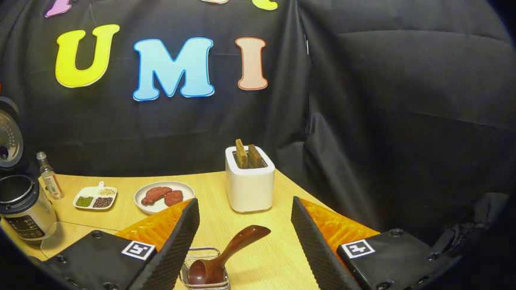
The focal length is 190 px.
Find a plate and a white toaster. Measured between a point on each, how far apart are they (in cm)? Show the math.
Plate: pixel (145, 205), depth ≈ 47.8 cm
White toaster: pixel (250, 183), depth ≈ 45.4 cm
Offset across the image ≈ 34.7 cm
Depth offset = 47.8 - 45.4 = 2.4 cm
Total distance = √(offset across the image² + depth offset²) = √(34.7² + 2.4²) = 34.8 cm
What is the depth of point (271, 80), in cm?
99.0
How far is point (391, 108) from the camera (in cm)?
59.1
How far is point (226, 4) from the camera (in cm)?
84.9
